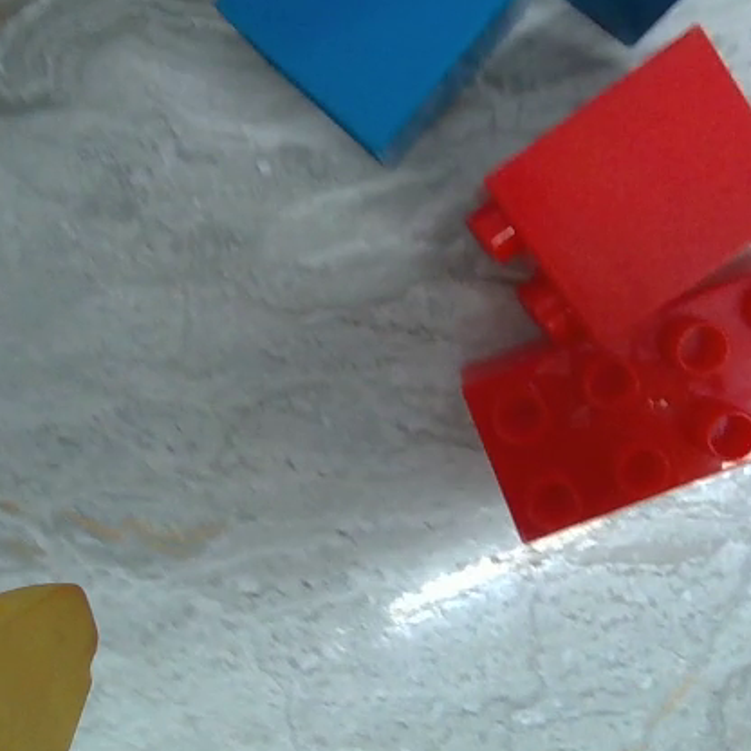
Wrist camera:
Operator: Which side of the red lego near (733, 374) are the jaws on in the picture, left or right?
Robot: left
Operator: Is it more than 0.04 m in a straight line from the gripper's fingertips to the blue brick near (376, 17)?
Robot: yes
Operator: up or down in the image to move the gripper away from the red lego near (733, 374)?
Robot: down
